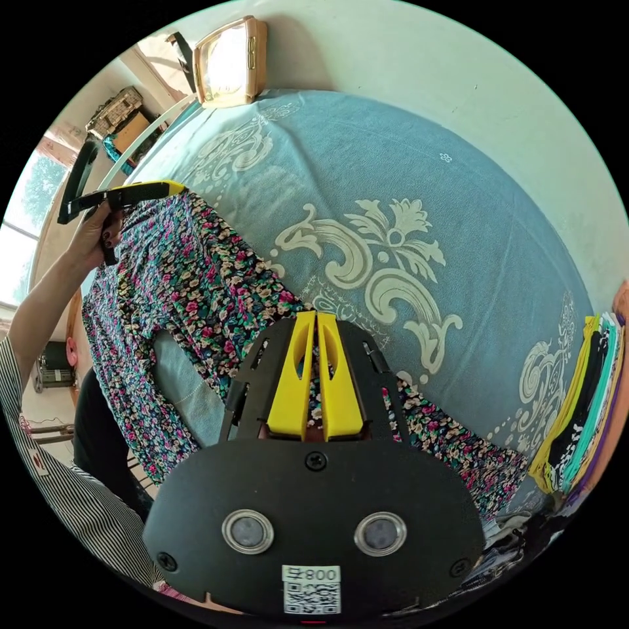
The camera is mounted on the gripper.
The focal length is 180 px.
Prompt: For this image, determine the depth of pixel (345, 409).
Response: 6.5 cm

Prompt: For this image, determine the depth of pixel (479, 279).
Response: 16.0 cm

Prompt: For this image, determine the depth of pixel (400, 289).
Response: 17.3 cm

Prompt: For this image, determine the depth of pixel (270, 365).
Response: 8.0 cm

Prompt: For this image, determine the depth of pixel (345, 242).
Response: 18.6 cm

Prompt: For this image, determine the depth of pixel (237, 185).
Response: 22.0 cm

